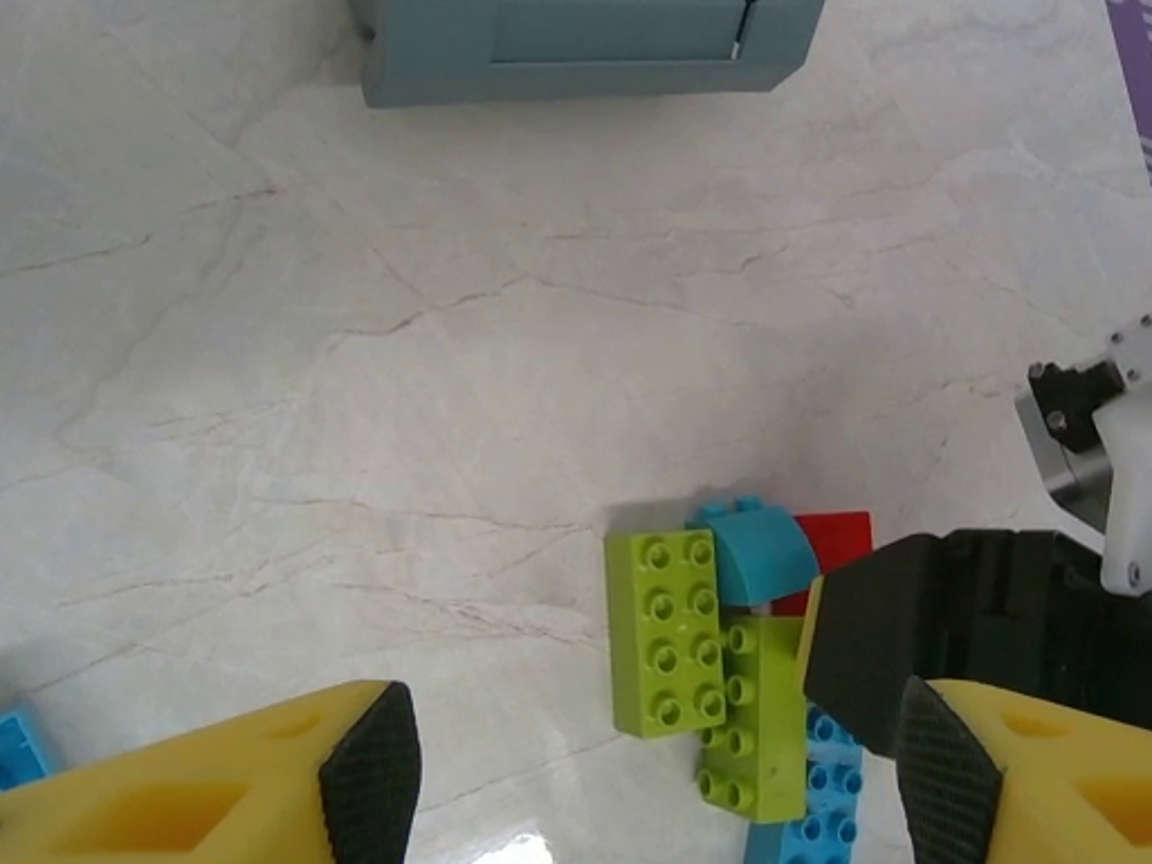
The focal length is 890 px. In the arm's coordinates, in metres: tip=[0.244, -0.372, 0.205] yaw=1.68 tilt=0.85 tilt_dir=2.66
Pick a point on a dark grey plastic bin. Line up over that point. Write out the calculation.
Dark grey plastic bin: at (578, 48)
Spot straight below the gripper: (298, 646)
Error right in the picture ≈ 0.054 m
Error up in the picture ≈ 0.173 m
Picture right, in the arm's axes = (cos(yaw), sin(yaw)) = (cos(1.68), sin(1.68)) = (-0.109, 0.994)
Picture up, in the arm's axes = (-sin(yaw), cos(yaw)) = (-0.994, -0.109)
Move = error right * picture right + error up * picture up = 0.054 * (-0.109, 0.994) + 0.173 * (-0.994, -0.109) = (-0.178, 0.035) m
Goal = tip + move = (0.244, -0.372) + (-0.178, 0.035) = (0.066, -0.337) m
Length of the move = sqrt((-0.178)^2 + 0.035^2) = 0.181 m
Lined up before the move (within 0.02 m)? 0.181 >= 0.02, so no
